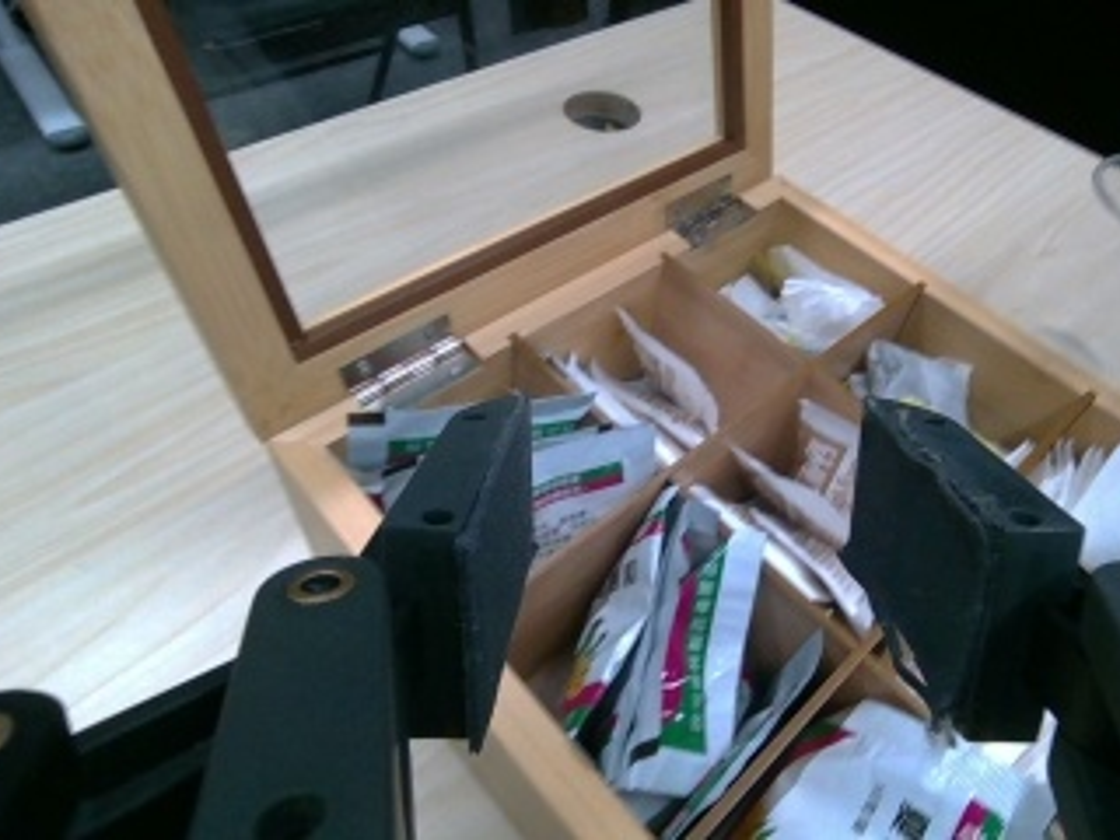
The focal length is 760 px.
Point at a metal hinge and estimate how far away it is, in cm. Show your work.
Location: (425, 358)
Endpoints: (359, 394), (459, 344)
Apparent size = √((459 − 359)² + (394 − 344)²) = 112 px
Actual size ≈ 3.4 cm
Depth = focal length × actual size ÷ apparent size = 760 × 3.4 ÷ 112 = 23.1 cm
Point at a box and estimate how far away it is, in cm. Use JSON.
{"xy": [456, 309], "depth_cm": 24.0}
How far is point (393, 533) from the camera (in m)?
0.07
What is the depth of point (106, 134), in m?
0.16
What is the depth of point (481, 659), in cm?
7.8
